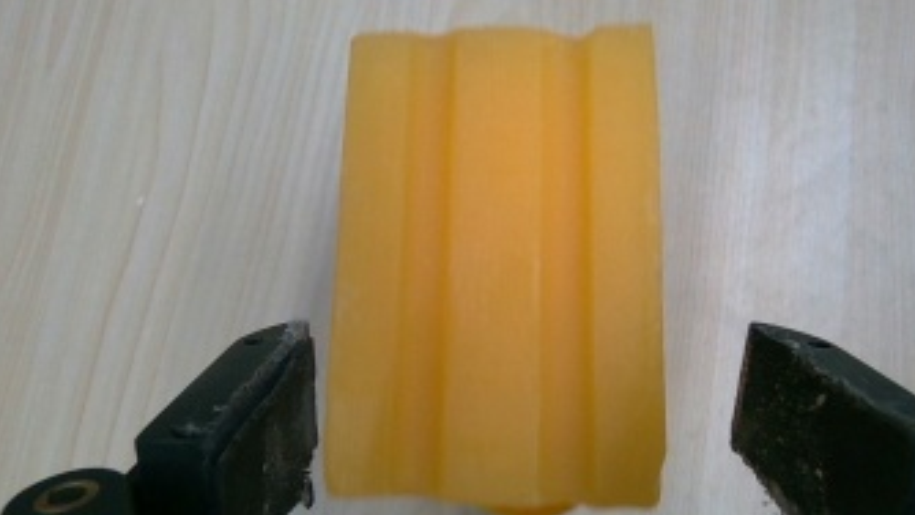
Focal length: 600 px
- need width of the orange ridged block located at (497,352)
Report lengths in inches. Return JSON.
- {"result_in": 2.7}
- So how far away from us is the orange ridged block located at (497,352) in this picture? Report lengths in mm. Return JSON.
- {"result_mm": 124}
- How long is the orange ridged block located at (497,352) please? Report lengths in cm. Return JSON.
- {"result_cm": 10.4}
